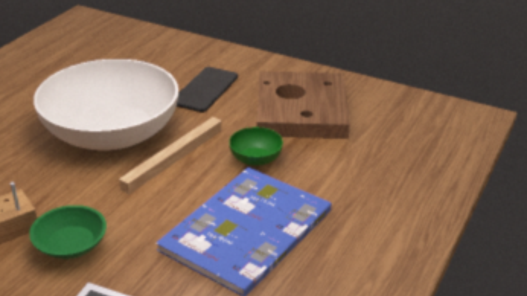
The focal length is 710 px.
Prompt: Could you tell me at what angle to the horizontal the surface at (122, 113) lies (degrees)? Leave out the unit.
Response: 0

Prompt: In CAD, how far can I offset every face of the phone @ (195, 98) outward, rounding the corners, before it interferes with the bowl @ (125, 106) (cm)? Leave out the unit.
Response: 3.1

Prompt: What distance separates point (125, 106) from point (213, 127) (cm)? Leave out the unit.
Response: 17.9

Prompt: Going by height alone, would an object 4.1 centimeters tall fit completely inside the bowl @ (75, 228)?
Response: no

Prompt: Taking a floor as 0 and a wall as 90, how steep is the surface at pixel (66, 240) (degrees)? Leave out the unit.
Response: 0

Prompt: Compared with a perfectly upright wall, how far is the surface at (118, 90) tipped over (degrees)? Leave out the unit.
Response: 47

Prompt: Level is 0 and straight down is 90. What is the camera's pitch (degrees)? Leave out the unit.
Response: 34

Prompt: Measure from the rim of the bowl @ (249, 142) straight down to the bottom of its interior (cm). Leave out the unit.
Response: 2.8

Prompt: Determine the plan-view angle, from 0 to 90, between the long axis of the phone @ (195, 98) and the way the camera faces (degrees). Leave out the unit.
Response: 22

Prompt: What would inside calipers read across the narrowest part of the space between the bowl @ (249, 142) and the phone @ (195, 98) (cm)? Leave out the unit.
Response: 11.8

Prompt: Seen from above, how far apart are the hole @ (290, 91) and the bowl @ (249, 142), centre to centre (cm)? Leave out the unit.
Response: 16.9

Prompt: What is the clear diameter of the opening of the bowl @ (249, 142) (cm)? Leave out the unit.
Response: 8.1

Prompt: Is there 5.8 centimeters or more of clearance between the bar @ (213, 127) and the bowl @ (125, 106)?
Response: no

